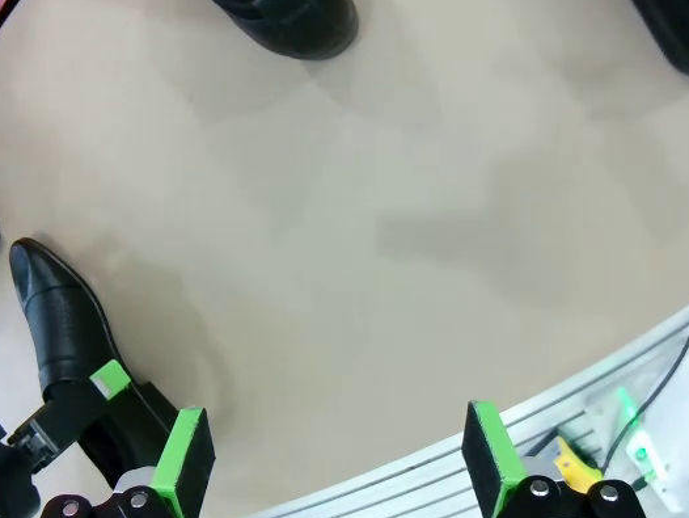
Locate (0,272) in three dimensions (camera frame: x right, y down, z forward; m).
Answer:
(-0.400, 0.011, 0.452)

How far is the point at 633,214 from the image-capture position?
0.299m

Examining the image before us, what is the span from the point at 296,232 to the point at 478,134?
15.3 cm

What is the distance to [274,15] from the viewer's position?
0.238 metres

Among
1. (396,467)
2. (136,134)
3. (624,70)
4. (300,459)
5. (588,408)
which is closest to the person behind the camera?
(624,70)

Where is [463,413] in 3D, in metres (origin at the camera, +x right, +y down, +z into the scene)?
(0.096, 0.123, 0.361)

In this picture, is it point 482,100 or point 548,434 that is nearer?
point 482,100

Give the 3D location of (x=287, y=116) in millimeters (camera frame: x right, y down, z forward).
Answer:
(-42, -106, 342)

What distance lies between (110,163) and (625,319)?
44.8cm

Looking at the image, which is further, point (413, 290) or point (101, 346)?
point (101, 346)

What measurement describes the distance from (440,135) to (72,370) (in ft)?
1.154

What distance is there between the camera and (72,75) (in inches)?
14.79

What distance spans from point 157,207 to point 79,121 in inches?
4.84

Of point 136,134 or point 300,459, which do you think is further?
point 300,459

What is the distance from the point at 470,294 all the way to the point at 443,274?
2.5 cm

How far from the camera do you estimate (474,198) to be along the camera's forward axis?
325 mm

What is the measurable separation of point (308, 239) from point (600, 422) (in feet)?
1.261

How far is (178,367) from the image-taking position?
1.358ft

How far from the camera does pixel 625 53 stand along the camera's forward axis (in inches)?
10.84

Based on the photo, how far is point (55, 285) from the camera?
38.9 cm

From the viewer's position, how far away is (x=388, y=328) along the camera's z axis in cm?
36.0

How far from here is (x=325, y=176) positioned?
1.133ft

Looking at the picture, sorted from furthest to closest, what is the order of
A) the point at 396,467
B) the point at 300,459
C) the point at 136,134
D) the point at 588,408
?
the point at 396,467
the point at 588,408
the point at 300,459
the point at 136,134
